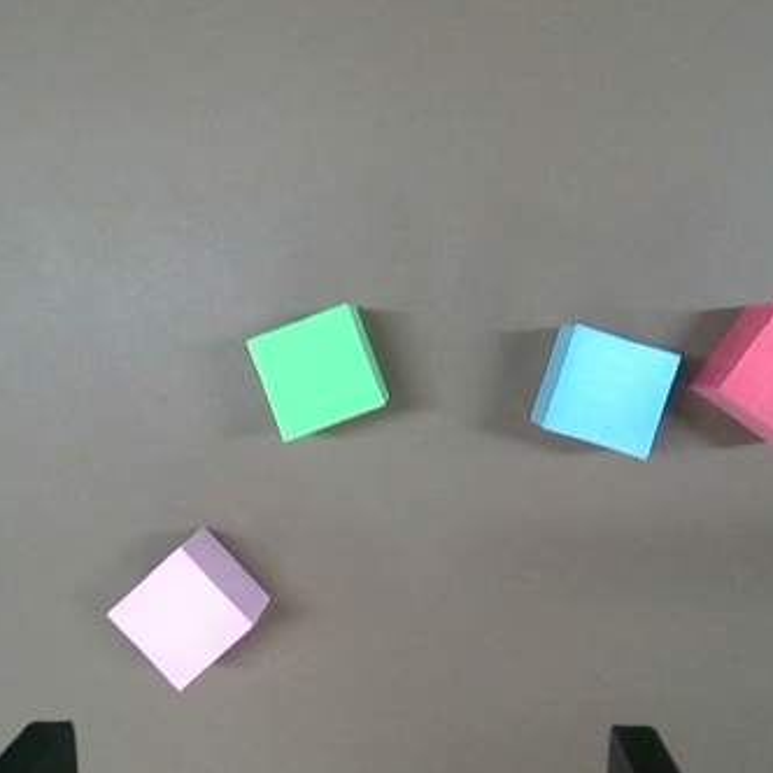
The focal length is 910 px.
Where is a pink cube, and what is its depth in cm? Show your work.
Pixel: (189, 606)
Edge pixels: (142, 655), (239, 564)
Size in the image = sqrt((239 - 142)^2 + (655 - 564)^2) = 133 px
Actual size ≈ 7.7 cm
Distance = focal length * actual size / size in the image = 910 * 7.7 / 133 = 52.7 cm
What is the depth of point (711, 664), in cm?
56.8
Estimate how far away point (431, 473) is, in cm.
56.2
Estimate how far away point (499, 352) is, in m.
0.554
